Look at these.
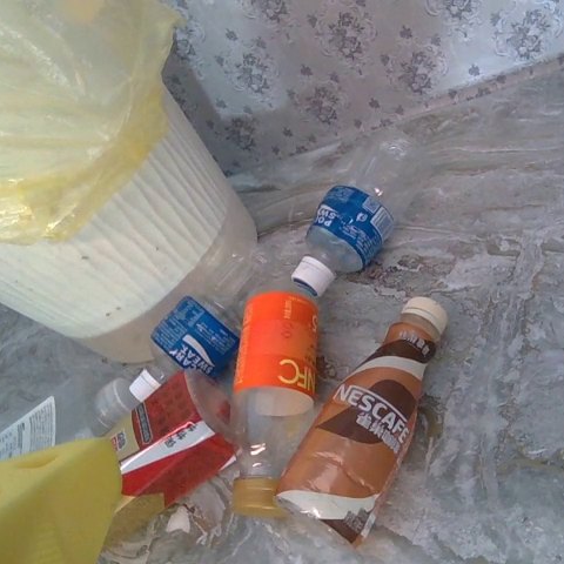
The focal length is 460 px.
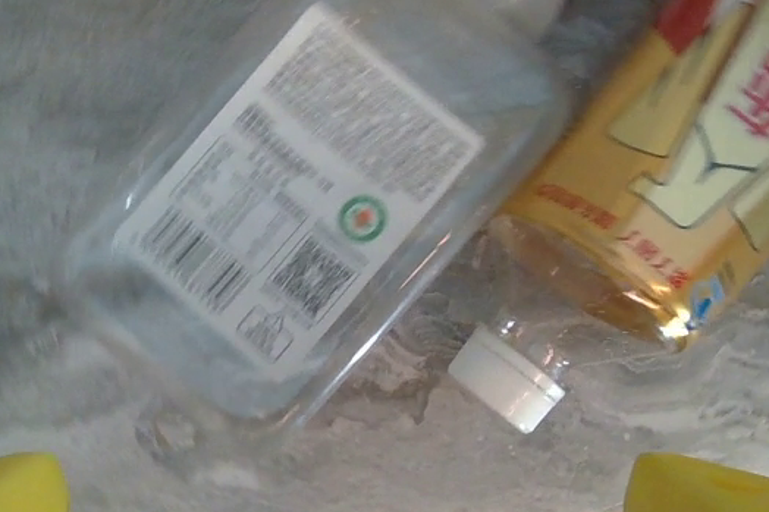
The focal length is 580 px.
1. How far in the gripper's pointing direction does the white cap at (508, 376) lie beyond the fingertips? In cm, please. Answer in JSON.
{"result_cm": 6.1}
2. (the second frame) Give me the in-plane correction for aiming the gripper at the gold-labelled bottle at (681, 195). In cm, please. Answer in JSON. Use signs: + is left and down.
{"left_cm": -8.2, "down_cm": -2.8}
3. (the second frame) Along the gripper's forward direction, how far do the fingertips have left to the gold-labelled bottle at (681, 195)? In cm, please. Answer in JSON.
{"result_cm": 6.5}
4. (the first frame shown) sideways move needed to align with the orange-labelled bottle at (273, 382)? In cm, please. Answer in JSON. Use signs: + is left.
{"left_cm": 4.4}
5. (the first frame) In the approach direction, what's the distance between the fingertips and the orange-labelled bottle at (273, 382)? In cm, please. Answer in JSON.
{"result_cm": 18.0}
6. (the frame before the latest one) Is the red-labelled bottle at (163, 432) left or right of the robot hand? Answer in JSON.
{"result": "left"}
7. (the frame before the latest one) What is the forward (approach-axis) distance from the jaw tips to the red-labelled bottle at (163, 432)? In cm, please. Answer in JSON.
{"result_cm": 16.2}
